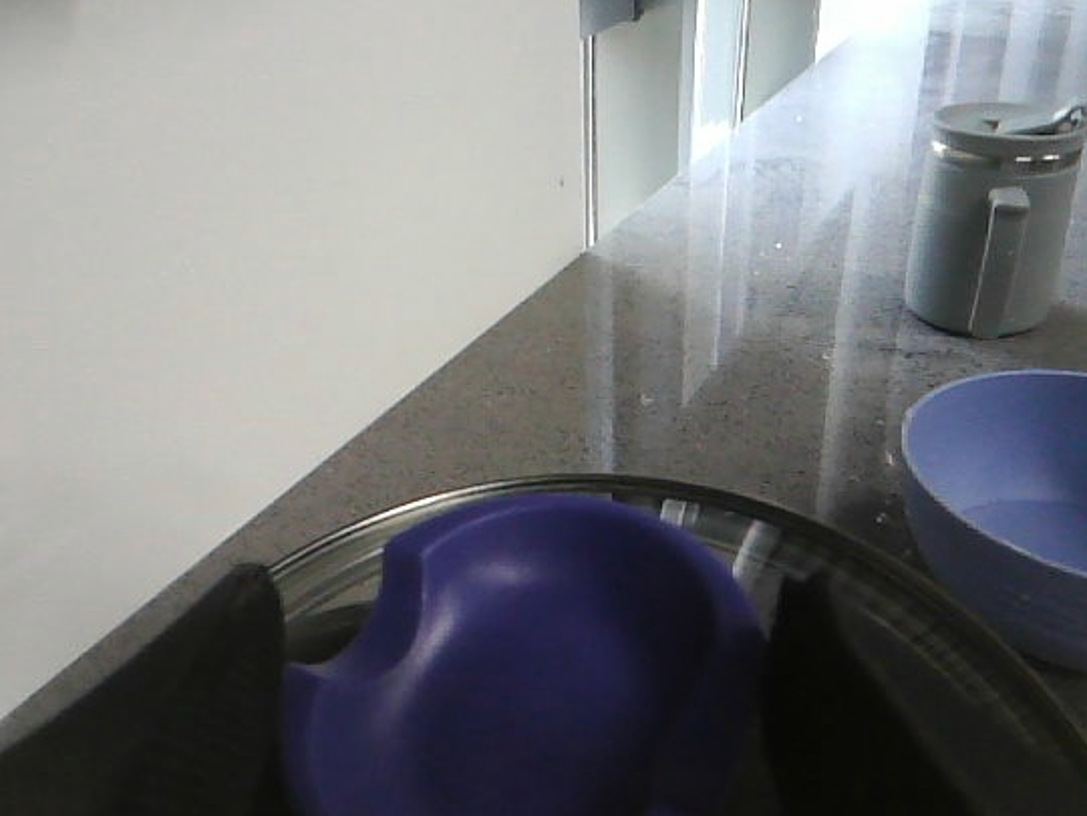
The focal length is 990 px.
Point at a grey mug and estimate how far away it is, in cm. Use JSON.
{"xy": [995, 208], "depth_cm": 55.2}
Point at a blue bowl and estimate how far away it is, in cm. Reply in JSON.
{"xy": [1039, 470], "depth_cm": 44.6}
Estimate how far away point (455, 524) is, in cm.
12.0
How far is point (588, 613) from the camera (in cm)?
11.5
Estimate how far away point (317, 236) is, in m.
0.47
